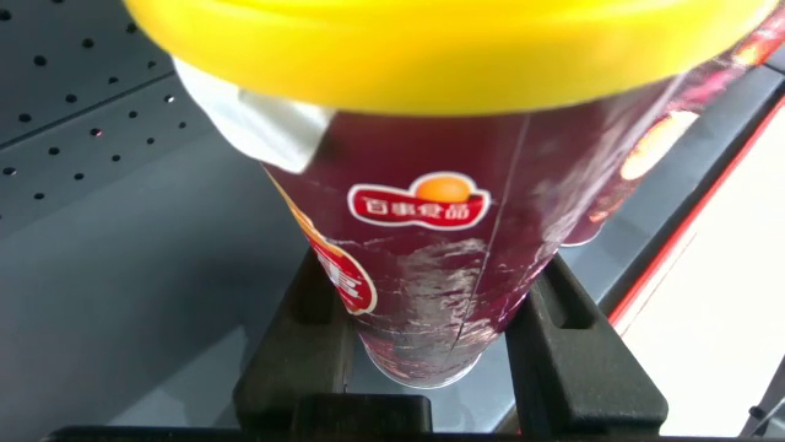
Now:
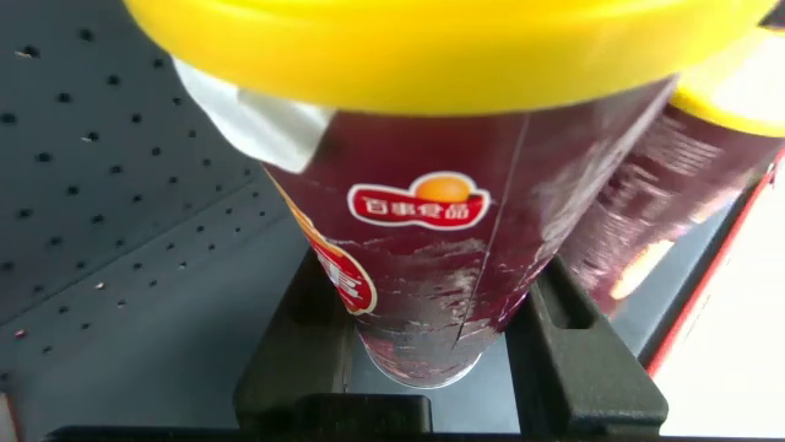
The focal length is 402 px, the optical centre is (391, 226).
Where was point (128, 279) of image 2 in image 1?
[85, 146]
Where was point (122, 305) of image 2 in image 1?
[80, 177]
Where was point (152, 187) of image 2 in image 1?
[106, 32]
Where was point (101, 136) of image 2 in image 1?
out of view
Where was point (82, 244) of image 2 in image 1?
[24, 91]
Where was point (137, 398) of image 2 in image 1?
[97, 271]
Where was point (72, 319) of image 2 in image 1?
[22, 185]
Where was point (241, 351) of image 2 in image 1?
[211, 232]
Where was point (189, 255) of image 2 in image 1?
[156, 130]
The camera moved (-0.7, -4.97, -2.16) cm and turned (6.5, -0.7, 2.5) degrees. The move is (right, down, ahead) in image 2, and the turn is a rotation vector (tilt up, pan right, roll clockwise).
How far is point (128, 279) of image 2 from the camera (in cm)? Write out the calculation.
In image 1: (85, 146)
Lens distortion: small
Corrected for the turn = (85, 146) rotated by (-6.5, 0.7, -2.5) degrees = (95, 206)
Shift in y = 206 − 279 = -73 px
Pixels from centre = 206 − 226 = -20 px
Depth = (focal length × move down − pixels from centre × move ahead) / shift = (402 × (-4.97) − (-20) × (-2.16)) / (-73) = (-1997.94 − 43.2) / (-73) = -2041.14 / (-73) = 28.0 cm
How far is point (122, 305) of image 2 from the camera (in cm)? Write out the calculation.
In image 1: (80, 177)
Lens distortion: small
Corrected for the turn = (80, 177) rotated by (-6.5, 0.7, -2.5) degrees = (89, 236)
Shift in y = 236 − 305 = -69 px
Pixels from centre = 236 − 226 = 10 px
Depth = (focal length × move down − pixels from centre × move ahead) / shift = (402 × (-4.97) − 10 × (-2.16)) / (-69) = (-1997.94 − (-21.6)) / (-69) = -1976.34 / (-69) = 28.6 cm
